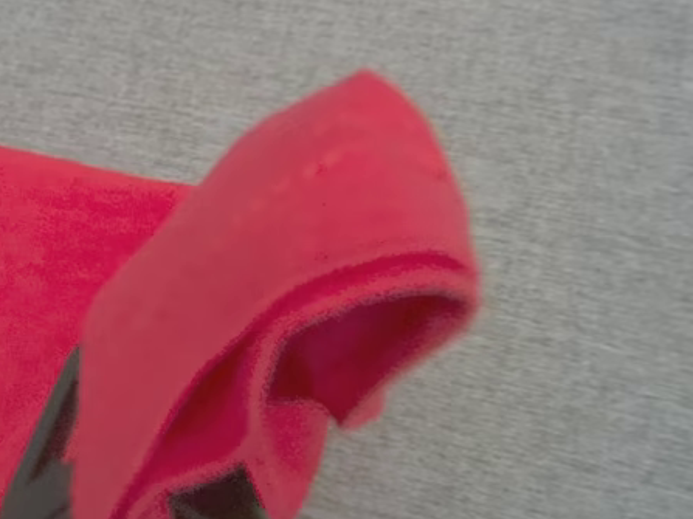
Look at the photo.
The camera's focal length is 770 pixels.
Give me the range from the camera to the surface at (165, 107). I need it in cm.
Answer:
19 cm
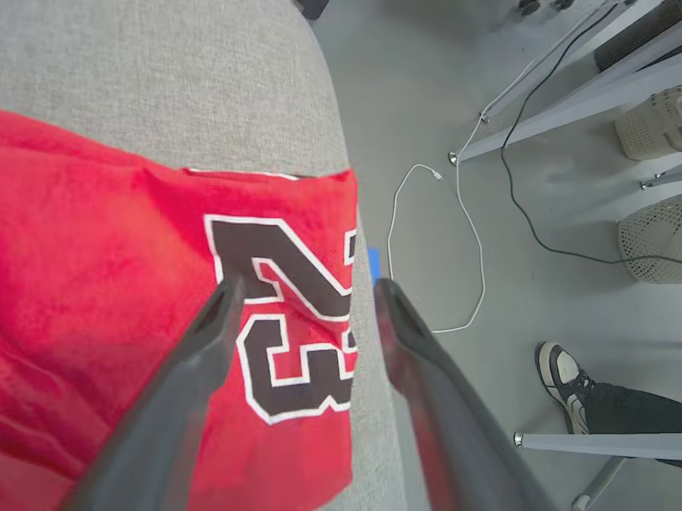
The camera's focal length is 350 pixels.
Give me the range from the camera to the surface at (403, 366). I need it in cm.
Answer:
9 cm
